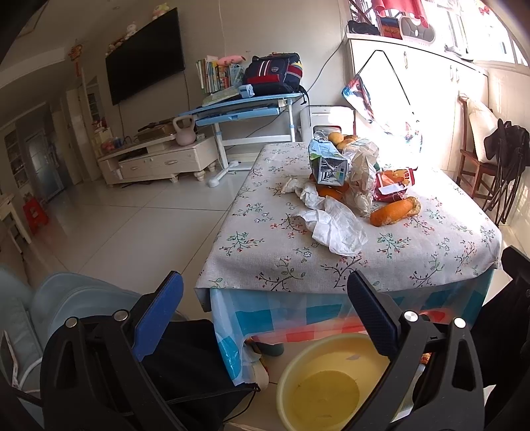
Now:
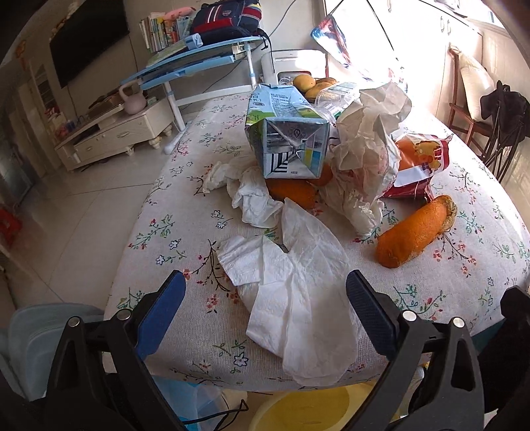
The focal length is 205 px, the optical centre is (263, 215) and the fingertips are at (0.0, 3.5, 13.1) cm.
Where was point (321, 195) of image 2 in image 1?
[343, 198]
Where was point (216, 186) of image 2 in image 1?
[289, 190]
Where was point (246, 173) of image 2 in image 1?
[306, 184]
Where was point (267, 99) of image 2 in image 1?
[318, 148]
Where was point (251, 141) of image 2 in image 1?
[312, 166]
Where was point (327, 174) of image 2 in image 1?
[346, 185]
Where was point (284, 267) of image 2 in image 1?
[327, 217]
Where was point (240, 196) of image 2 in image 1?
[304, 193]
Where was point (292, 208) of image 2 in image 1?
[329, 198]
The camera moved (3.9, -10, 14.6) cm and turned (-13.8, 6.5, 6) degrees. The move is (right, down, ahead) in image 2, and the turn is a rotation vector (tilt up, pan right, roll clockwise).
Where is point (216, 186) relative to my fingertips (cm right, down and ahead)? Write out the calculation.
Same point in image 1: (289, 190)
Lens distortion: small
With the camera's turn undone = (289, 190) rotated by (13.8, -6.5, -6) degrees = (261, 136)
Disparity in y = 136 - 186 = -50 px
Pixels from centre = 136 - 215 = -79 px
Depth = (focal length · move down - pixels from centre · move ahead) / disparity = (205 · (-10) - (-79) · 14.6) / (-50) = (-2050 - (-1153.4)) / (-50) = -896.6 / (-50) = 17.9 cm
Right of the camera = (x - centre x) · depth / focal length = (216 - 263) · 17.9 / 205 = -4.1 cm
Down from the camera = (y - centre y) · depth / focal length = (186 - 215) · 17.9 / 205 = -2.5 cm
From the fingertips = (right, down, depth) - fingertips = (-4.1, -2.5, 17.9) - (0.0, 3.5, 13.1) = (-4.1, -6.0, 4.8) cm
Is that point where the fingertips would close? no
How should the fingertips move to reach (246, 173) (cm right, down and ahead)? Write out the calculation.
Same point in image 1: (306, 184)
Lens distortion: small
With the camera's turn undone = (306, 184) rotated by (13.8, -6.5, -6) degrees = (278, 128)
Disparity in y = 128 - 173 = -45 px
Pixels from centre = 128 - 215 = -87 px
Depth = (focal length · move down - pixels from centre · move ahead) / disparity = (205 · (-10) - (-87) · 14.6) / (-45) = (-2050 - (-1270.2)) / (-45) = -779.8 / (-45) = 17.3 cm
Right of the camera = (x - centre x) · depth / focal length = (246 - 263) · 17.3 / 205 = -1.4 cm
Down from the camera = (y - centre y) · depth / focal length = (173 - 215) · 17.3 / 205 = -3.5 cm
From the fingertips = (right, down, depth) - fingertips = (-1.4, -3.5, 17.3) - (0.0, 3.5, 13.1) = (-1.4, -7.0, 4.2) cm
Is that point where the fingertips would close? no
